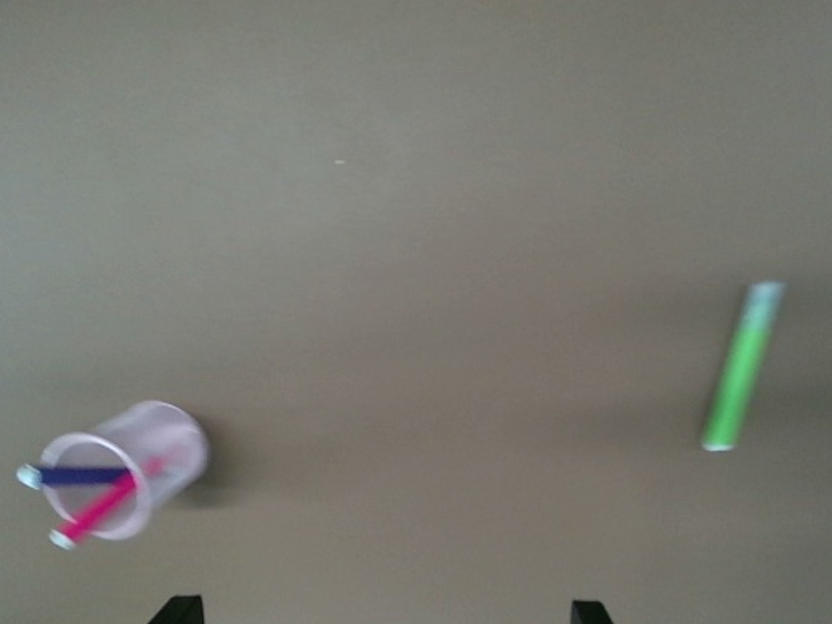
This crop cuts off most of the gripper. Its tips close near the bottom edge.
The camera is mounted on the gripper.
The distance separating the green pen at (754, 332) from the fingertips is 39.3 centimetres.
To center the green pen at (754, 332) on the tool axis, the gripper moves 24.9 centimetres to the right and 6.6 centimetres up.
